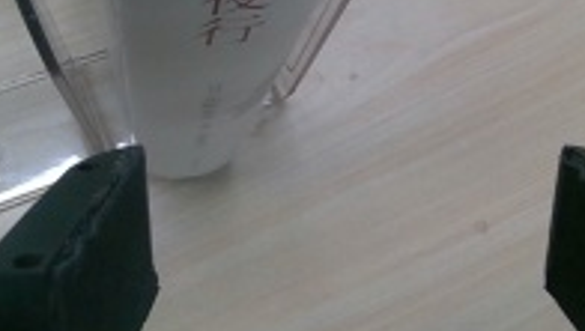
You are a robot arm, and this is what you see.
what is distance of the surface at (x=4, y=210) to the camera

24.8 centimeters

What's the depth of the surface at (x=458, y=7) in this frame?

29.7 centimeters

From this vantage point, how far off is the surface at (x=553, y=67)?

30.1 centimeters

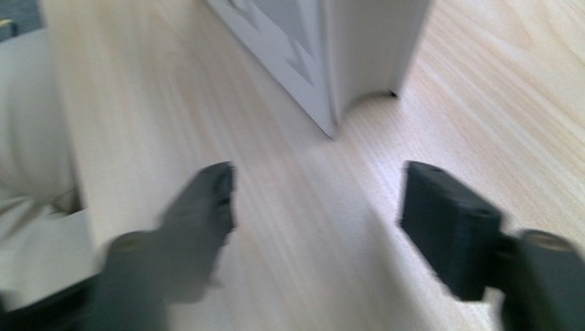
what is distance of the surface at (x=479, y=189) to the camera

13.4 centimeters

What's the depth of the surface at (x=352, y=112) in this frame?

15.5 centimeters

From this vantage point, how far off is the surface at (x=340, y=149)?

14.9 centimeters

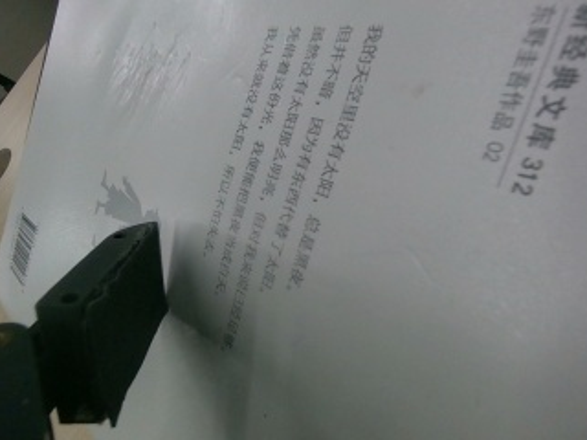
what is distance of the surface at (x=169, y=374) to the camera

8.7 centimeters

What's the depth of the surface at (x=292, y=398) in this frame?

6.9 centimeters

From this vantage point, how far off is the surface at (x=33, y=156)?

15.9 centimeters

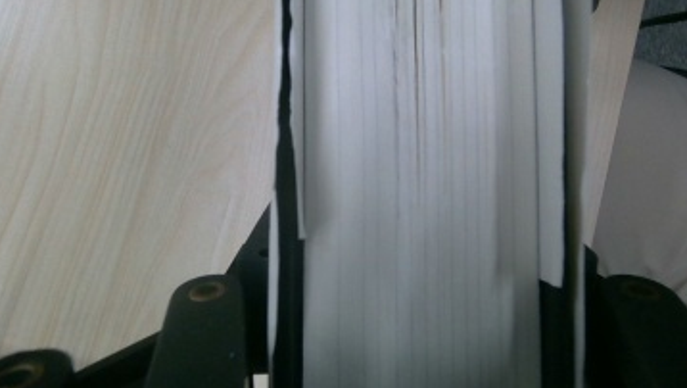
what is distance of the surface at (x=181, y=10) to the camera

28.9 centimeters

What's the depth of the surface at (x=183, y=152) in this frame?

27.9 centimeters

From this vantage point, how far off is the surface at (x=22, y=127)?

28.7 centimeters

